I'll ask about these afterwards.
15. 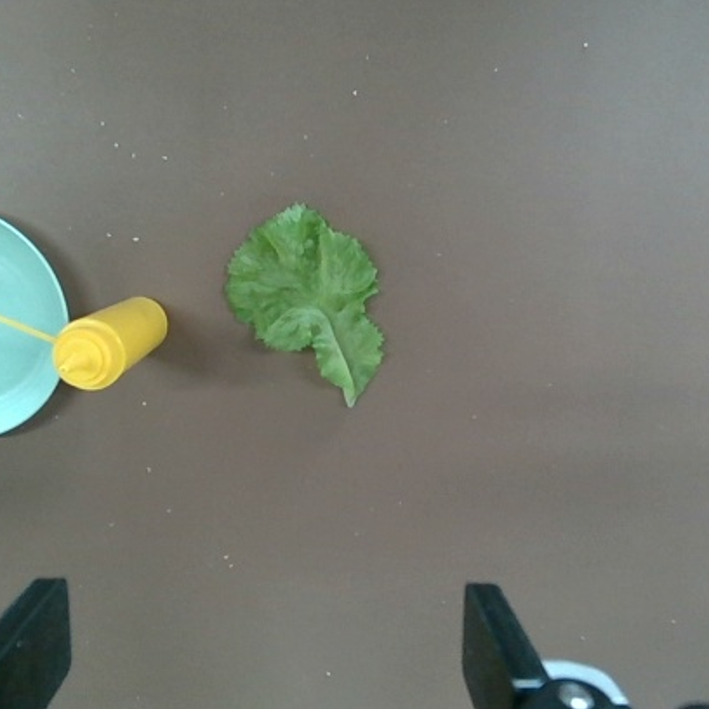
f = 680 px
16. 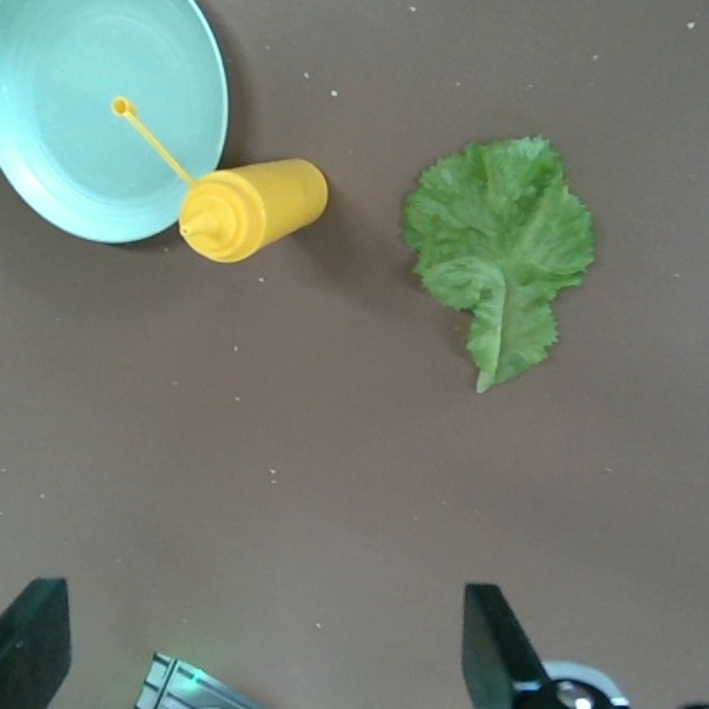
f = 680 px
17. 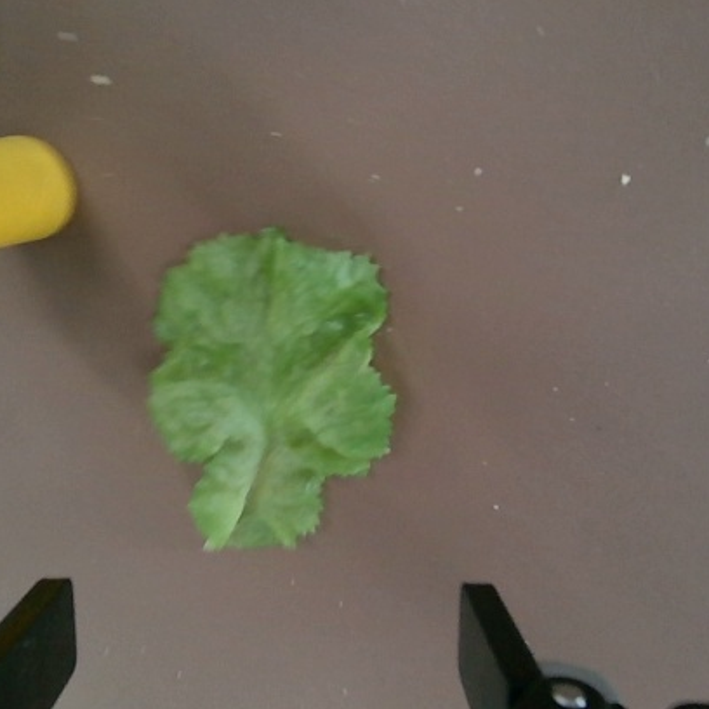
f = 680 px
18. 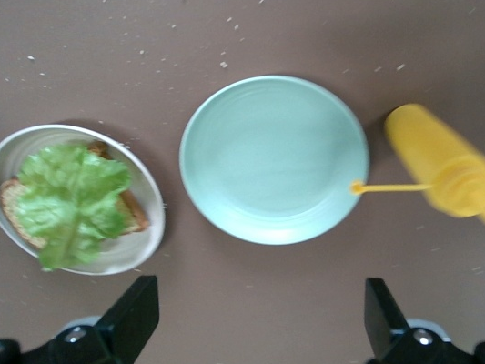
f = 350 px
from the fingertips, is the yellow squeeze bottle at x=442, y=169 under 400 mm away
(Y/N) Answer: Y
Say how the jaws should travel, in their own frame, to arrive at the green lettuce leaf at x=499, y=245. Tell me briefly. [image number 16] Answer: 134 mm right, 98 mm up and 294 mm forward, relative to the hand.
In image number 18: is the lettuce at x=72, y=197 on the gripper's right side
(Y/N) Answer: N
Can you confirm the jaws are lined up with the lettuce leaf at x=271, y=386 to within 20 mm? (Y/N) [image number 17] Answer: N
